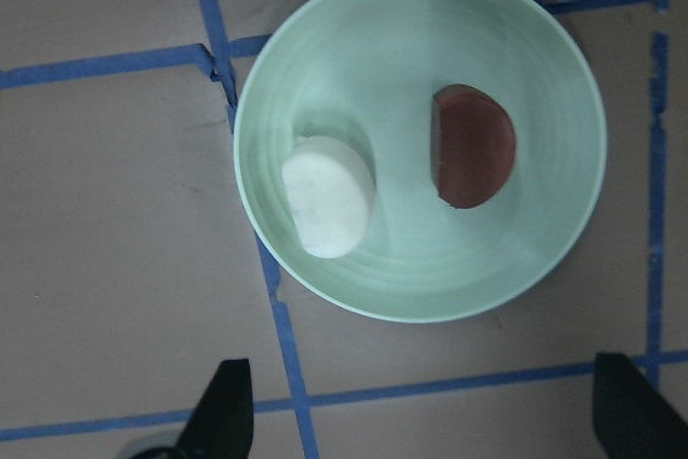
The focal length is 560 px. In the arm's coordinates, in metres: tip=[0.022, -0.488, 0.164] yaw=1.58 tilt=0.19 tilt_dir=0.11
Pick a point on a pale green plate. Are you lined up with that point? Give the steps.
Pale green plate: at (354, 67)
Spot straight below the gripper: (391, 183)
Offset right in the image ≈ -0.019 m
Offset up in the image ≈ 0.068 m
Image right, in the arm's axes = (cos(yaw), sin(yaw)) = (cos(1.58), sin(1.58)) = (-0.009, 1.000)
Image up, in the arm's axes = (-sin(yaw), cos(yaw)) = (-1.000, -0.009)
Move = offset right × image right + offset up × image up = -0.019 × (-0.009, 1.000) + 0.068 × (-1.000, -0.009) = (-0.068, -0.020) m
New position = tip + move = (0.022, -0.488) + (-0.068, -0.020) = (-0.046, -0.508) m
Length of the move = √((-0.068)² + (-0.020)²) = 0.071 m
Lined up (within 0.02 m)? 0.071 ≥ 0.02, so no
